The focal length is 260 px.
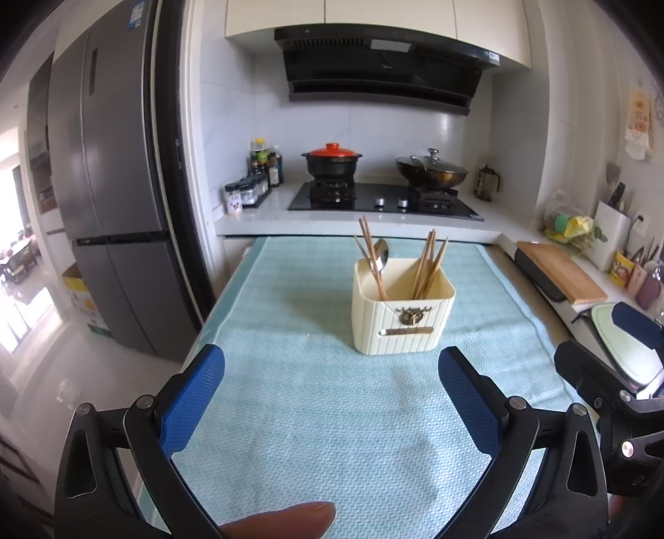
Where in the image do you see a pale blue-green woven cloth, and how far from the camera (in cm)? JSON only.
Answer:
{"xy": [316, 398], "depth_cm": 36.7}

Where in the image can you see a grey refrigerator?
(112, 174)

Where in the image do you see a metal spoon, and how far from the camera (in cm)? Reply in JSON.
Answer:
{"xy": [381, 253], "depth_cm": 44.6}

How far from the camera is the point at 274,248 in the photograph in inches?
30.24

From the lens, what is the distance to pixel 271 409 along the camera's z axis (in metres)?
0.347

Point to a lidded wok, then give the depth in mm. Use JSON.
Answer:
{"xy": [432, 170], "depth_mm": 850}

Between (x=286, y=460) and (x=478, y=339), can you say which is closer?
(x=286, y=460)

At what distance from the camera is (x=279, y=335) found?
1.553 feet

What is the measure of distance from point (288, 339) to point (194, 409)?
0.397 metres

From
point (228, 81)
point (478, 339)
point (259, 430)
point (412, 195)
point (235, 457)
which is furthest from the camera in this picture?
point (412, 195)

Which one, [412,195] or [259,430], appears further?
[412,195]

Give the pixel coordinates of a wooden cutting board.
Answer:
(560,272)

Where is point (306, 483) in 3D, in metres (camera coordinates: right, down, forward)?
(-0.029, 0.270, 0.250)

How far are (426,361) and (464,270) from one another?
368 mm

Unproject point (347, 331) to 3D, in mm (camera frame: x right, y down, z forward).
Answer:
(35, 110, 487)

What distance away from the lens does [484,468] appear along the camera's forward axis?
0.235 meters

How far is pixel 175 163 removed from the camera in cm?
63.4

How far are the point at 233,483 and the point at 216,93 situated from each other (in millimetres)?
1052

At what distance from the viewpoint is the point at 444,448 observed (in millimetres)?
278

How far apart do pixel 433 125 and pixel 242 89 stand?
0.951 metres

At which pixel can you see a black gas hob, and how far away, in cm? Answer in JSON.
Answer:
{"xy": [386, 201], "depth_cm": 97.6}

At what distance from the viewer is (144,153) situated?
0.618m

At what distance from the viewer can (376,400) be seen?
0.362m
